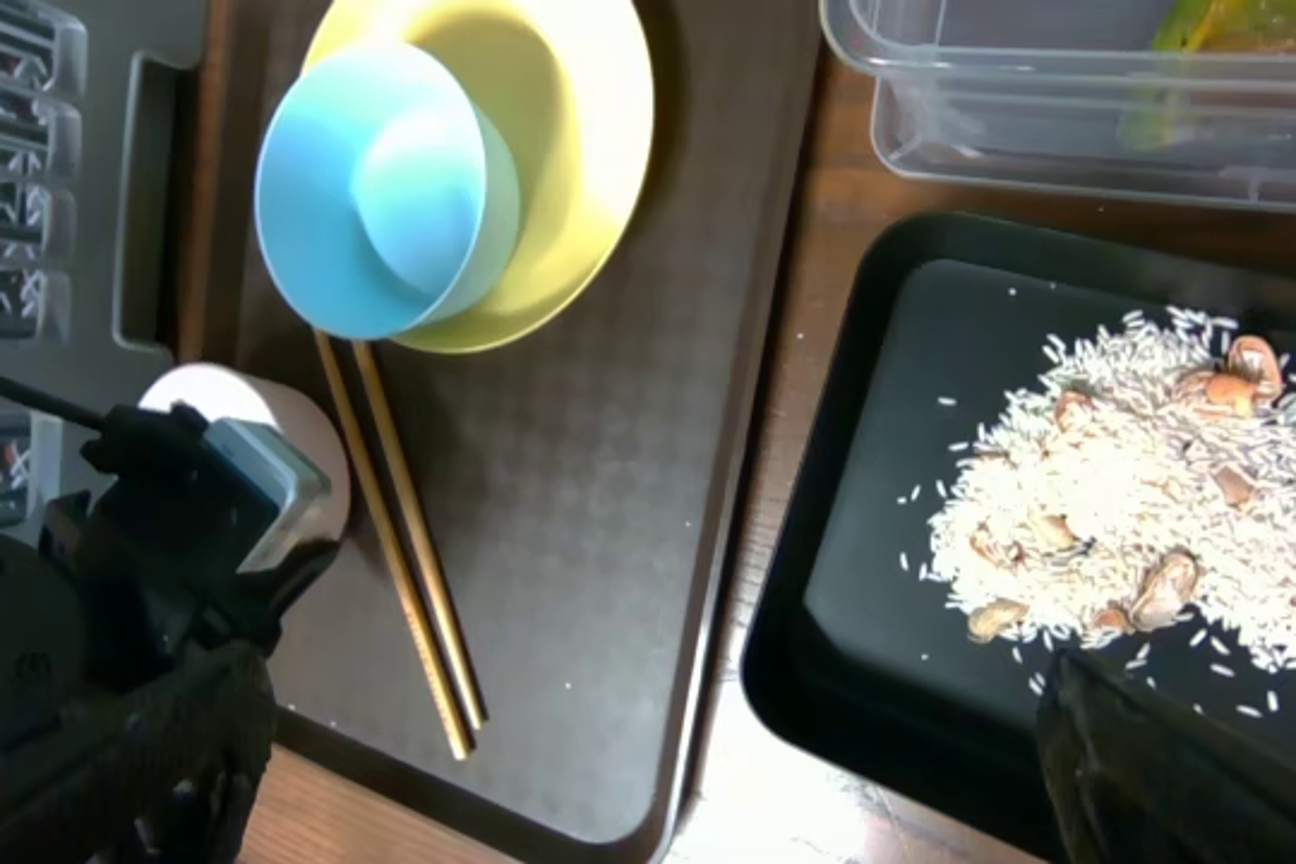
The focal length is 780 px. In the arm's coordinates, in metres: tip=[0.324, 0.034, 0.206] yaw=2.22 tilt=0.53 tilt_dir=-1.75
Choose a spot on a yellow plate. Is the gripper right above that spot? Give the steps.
Yellow plate: at (548, 61)
Spot straight below the gripper: (860, 500)
Error right in the image ≈ -0.130 m
Error up in the image ≈ 0.181 m
Image right, in the arm's axes = (cos(yaw), sin(yaw)) = (cos(2.22), sin(2.22)) = (-0.605, 0.797)
Image up, in the arm's axes = (-sin(yaw), cos(yaw)) = (-0.797, -0.605)
Move = error right × image right + error up × image up = -0.130 × (-0.605, 0.797) + 0.181 × (-0.797, -0.605) = (-0.066, -0.213) m
Goal = tip + move = (0.324, 0.034) + (-0.066, -0.213) = (0.258, -0.179) m
Distance to move = √((-0.066)² + (-0.213)²) = 0.223 m
Lined up (within 0.02 m)? 0.223 ≥ 0.02, so no
